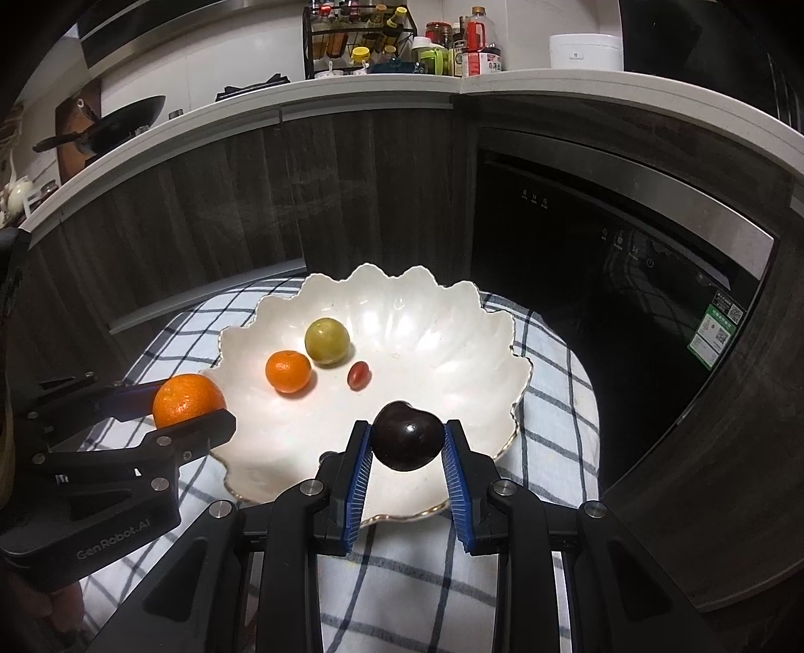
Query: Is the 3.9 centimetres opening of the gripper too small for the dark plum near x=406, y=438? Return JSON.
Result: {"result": false}
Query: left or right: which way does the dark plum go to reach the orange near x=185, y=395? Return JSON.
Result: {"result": "left"}
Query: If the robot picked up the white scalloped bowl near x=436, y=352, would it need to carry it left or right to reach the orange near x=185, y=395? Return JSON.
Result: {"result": "left"}
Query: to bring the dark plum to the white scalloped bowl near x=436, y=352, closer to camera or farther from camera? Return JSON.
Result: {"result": "farther"}
